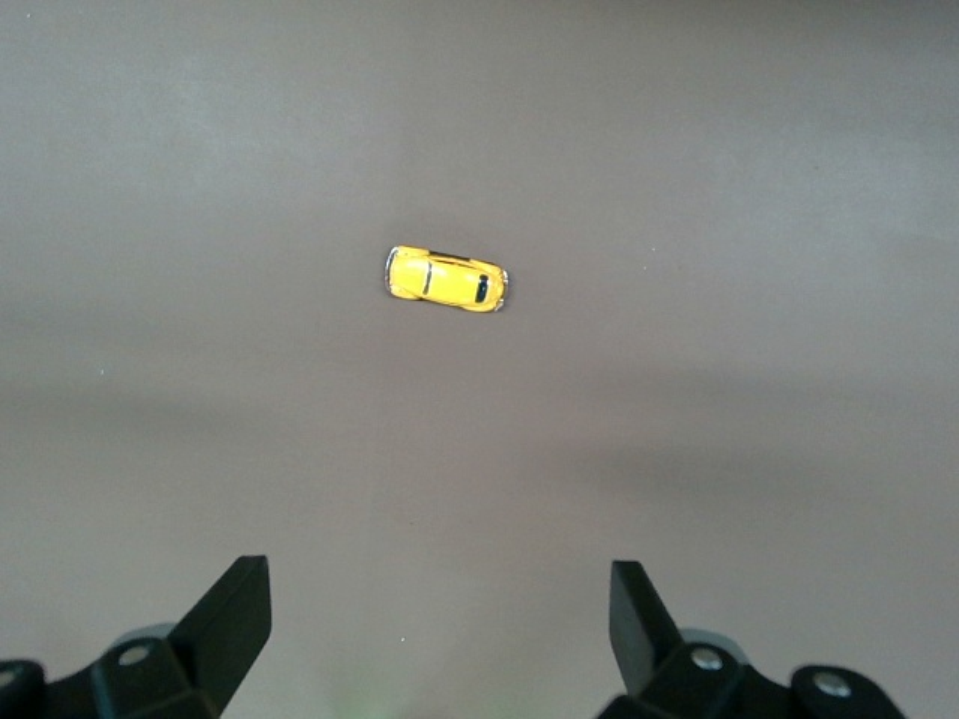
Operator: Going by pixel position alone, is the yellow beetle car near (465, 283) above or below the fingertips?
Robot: above
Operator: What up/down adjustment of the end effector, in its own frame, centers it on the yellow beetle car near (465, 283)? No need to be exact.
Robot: 9cm up
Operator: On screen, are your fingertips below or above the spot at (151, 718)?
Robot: above
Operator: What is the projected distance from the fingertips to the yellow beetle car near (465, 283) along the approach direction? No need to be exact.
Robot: 37cm
